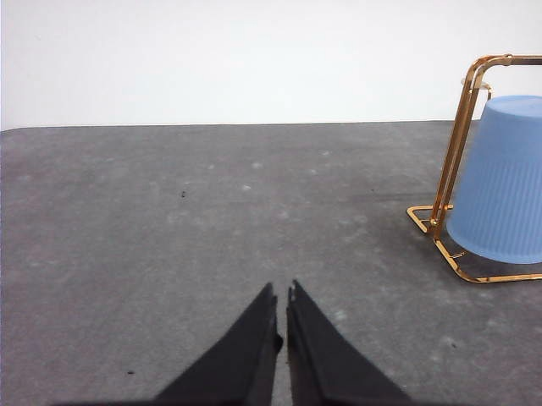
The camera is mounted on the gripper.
How far back from the lens is the spot at pixel (522, 166) in metres? Roughly is fine. Digits only. 0.27
How far back from the lens is the spot at pixel (10, 249) in metres? Roughly is fine. Digits only. 0.37
How far back from the lens is the spot at pixel (379, 251) in metres? Roughly is fine. Digits only. 0.37
